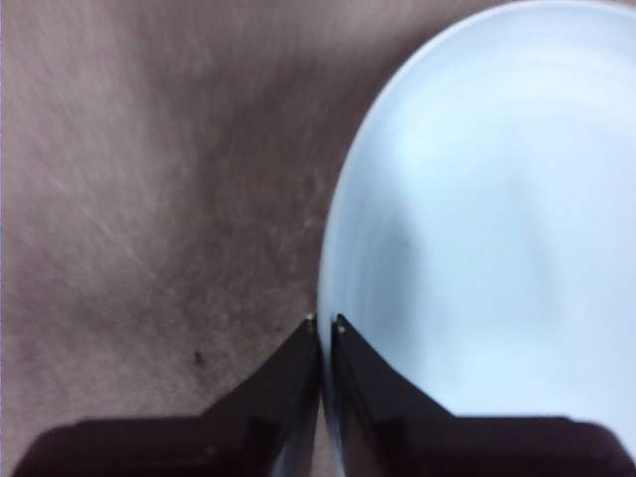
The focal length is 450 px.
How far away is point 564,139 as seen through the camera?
0.581ft

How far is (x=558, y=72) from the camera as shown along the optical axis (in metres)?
0.174

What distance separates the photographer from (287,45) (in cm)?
17.7

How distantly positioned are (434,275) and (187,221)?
3.64 inches

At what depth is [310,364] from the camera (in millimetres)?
101

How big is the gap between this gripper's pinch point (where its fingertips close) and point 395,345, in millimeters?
42

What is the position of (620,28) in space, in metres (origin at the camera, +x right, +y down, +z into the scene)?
(0.110, -0.079, 0.168)

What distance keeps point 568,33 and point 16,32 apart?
0.208m

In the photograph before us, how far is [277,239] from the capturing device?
165 millimetres

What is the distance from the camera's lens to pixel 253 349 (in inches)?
6.28

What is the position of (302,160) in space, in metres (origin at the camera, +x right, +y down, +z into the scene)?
(-0.009, -0.030, 0.170)

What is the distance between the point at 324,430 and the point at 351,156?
9.4 cm

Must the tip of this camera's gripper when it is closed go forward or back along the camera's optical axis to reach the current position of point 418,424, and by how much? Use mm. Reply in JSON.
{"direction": "back", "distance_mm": 67}

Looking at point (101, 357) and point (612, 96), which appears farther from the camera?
point (612, 96)

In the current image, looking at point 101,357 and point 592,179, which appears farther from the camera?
point 592,179

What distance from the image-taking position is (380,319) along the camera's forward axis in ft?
0.513

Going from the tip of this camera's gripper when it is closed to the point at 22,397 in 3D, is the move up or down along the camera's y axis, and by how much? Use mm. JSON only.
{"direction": "down", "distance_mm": 24}

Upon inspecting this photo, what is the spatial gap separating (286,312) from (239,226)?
36 millimetres

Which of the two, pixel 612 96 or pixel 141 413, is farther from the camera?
pixel 612 96

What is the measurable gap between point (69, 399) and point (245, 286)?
7.0cm

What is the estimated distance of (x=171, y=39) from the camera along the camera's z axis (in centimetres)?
17.4

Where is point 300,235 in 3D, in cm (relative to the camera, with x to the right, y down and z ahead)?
(-0.9, -0.2, 16.6)

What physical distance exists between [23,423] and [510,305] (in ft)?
0.571

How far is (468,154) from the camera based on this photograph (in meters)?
0.171

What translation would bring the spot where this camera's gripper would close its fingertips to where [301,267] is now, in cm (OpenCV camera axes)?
(-1.0, -1.9, 4.1)
